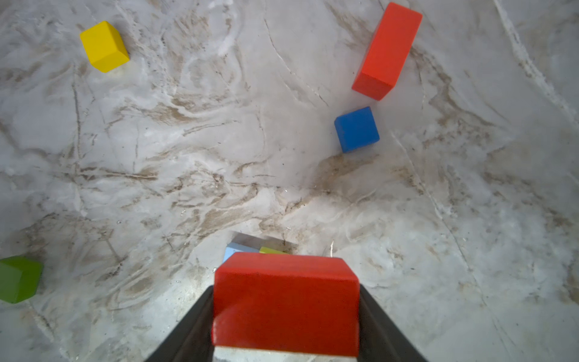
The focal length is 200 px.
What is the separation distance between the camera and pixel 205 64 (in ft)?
0.655

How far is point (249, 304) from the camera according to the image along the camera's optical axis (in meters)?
0.081

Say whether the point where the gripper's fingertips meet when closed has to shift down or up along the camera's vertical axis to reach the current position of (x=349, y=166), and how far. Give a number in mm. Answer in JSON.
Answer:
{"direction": "up", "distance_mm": 61}

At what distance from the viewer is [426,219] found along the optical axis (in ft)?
0.609

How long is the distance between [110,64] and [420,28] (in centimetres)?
30.0

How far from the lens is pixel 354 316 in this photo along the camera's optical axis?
0.261 ft

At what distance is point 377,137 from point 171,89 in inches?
7.87

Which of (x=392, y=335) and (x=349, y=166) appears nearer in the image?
(x=392, y=335)

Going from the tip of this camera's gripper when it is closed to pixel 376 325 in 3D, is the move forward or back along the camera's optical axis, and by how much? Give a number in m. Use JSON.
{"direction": "back", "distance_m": 0.025}

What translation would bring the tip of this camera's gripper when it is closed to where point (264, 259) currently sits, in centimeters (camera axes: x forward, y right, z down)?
(0.2, -0.9, -1.5)

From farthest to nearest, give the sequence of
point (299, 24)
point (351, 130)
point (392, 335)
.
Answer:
point (299, 24), point (351, 130), point (392, 335)

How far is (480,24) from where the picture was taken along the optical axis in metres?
0.190

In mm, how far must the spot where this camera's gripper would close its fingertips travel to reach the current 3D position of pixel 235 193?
116

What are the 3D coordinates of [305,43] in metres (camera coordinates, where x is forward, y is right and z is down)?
(0.196, 0.020, -0.122)

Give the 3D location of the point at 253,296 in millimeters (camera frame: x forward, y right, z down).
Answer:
(81, -13, 44)

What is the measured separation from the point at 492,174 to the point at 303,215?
0.176 m

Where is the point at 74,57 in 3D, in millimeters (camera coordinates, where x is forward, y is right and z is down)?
(206, -215, -116)

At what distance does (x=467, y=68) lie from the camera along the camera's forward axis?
0.189m

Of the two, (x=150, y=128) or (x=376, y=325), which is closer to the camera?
(x=376, y=325)

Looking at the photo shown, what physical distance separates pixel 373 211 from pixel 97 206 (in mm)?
266

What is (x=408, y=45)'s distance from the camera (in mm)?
164

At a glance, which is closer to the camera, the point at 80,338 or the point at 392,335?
the point at 392,335

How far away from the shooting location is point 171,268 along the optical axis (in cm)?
19.4

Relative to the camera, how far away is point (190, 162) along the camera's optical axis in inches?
7.74

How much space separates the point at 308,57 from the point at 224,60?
82 millimetres

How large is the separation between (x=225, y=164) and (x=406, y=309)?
0.208m

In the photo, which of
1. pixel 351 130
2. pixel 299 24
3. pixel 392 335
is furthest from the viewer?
pixel 299 24
